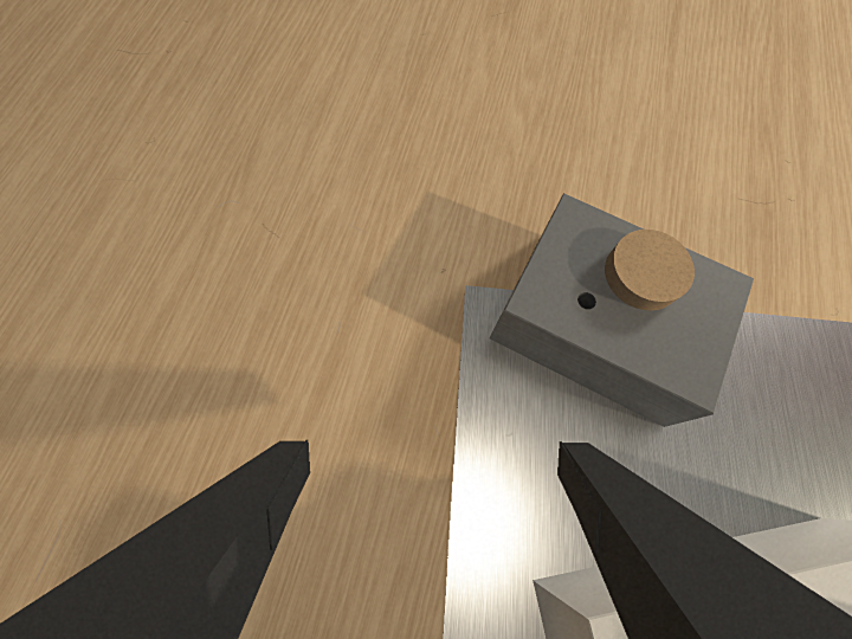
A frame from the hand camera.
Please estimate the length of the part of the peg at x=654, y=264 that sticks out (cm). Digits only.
0.9
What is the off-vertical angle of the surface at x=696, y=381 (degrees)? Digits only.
90
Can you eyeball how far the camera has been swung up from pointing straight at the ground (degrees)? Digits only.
21
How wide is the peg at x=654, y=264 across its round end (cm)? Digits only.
3.3
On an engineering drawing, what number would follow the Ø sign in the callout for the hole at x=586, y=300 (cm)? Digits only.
0.8
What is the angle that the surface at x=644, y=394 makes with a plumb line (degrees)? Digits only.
0
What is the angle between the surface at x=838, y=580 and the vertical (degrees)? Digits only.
90
